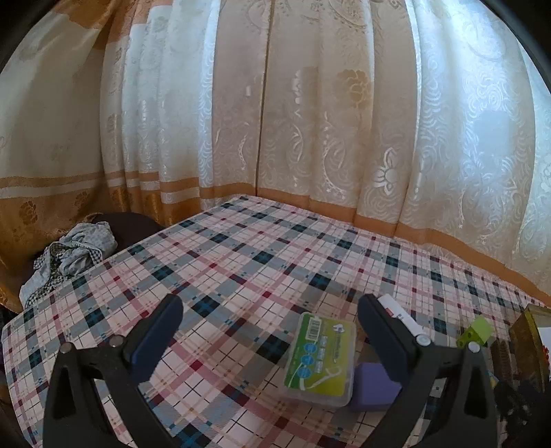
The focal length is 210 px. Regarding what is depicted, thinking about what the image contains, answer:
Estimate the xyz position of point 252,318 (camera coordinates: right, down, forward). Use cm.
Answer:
(-1.6, 8.1, 19.4)

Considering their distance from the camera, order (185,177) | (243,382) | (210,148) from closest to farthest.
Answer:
1. (243,382)
2. (210,148)
3. (185,177)

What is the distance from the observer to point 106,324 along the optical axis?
0.513 ft

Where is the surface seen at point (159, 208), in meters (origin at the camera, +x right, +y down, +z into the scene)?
(-0.399, -0.099, 0.688)

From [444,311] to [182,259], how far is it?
1.177 ft

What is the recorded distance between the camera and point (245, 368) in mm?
146

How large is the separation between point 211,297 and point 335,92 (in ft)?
1.219

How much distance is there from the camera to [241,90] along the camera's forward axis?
14.14 inches

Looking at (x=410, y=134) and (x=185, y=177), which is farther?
(x=185, y=177)

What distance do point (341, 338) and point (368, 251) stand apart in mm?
199

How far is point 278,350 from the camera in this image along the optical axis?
16.4 centimetres

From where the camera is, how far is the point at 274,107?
0.359m

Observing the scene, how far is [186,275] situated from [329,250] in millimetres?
204

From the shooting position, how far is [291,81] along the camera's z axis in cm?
31.7

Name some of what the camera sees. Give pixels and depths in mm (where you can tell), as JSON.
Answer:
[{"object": "checked tablecloth", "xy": [240, 261], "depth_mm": 273}, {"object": "white box", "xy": [401, 315]}, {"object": "purple block", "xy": [373, 387], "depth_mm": 112}, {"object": "clear green-labelled case", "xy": [320, 358]}]

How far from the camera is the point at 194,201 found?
60.1cm

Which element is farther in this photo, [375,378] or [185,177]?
[185,177]

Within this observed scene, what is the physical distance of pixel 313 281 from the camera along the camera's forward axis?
248 millimetres
